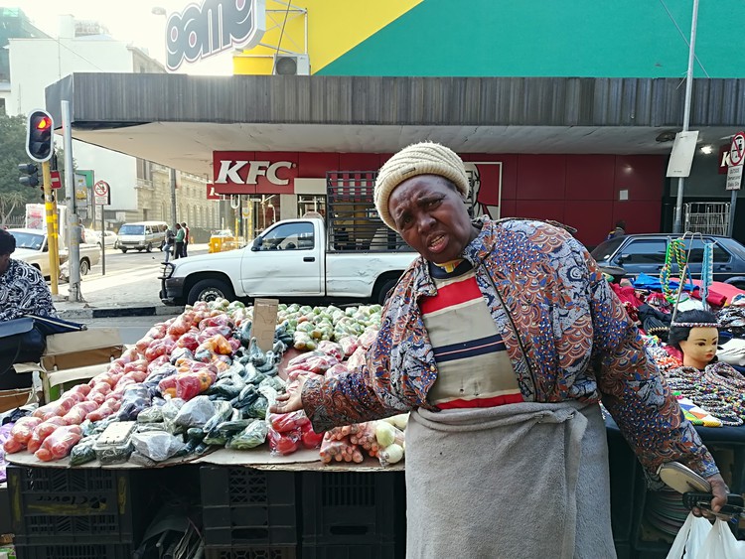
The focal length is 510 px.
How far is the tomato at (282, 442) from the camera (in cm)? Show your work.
Endpoints: (267, 440), (301, 440)
Actual size: about 16.5 cm
Apparent size = 301 - 267 = 34 px
Distance from the camera = focal length * actual size / apparent size = 510 * 16.5 / 34 = 247.5 cm
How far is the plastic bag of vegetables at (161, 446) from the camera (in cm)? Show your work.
Endpoints: (132, 444), (185, 444)
Actual size: about 25.3 cm
Apparent size = 185 - 132 = 53 px
Distance from the camera = focal length * actual size / apparent size = 510 * 25.3 / 53 = 243.5 cm
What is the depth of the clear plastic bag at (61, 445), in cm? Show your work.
Endpoints: (42, 461), (78, 425)
Actual size: about 24.9 cm
Apparent size = sqrt((78 - 42)^2 + (461 - 425)^2) = 51 px
Distance from the camera = focal length * actual size / apparent size = 510 * 24.9 / 51 = 249.0 cm
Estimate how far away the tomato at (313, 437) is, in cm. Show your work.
Endpoints: (301, 437), (322, 437)
Actual size: about 10.7 cm
Apparent size = 322 - 301 = 21 px
Distance from the camera = focal length * actual size / apparent size = 510 * 10.7 / 21 = 259.9 cm
